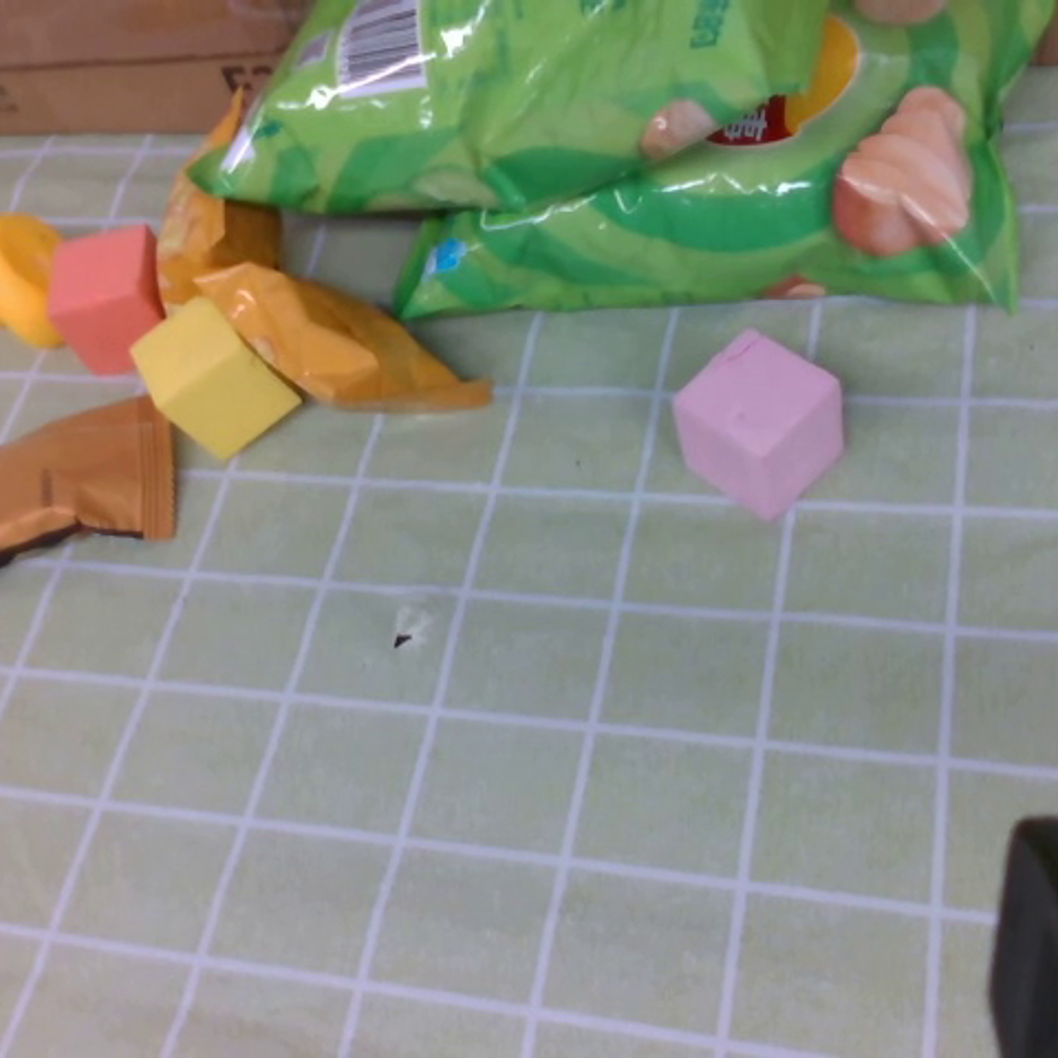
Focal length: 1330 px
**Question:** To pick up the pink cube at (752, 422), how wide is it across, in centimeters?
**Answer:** approx. 4.8 cm

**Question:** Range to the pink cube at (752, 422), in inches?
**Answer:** approx. 14.9 in

